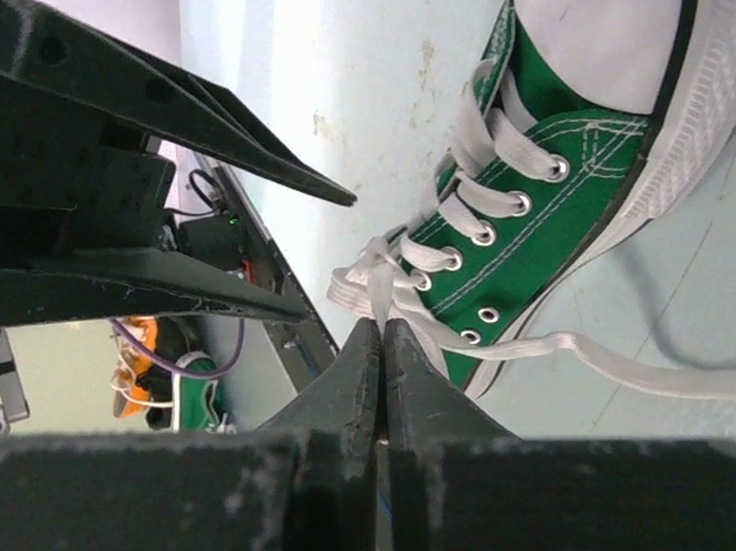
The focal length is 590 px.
Before grasping the shoe @ [606, 94], does the gripper need to go left? Answer: no
How far must I push the gripper forward so the fingertips line up with the shoe @ [606, 94]? Answer: Still 2.3 inches.
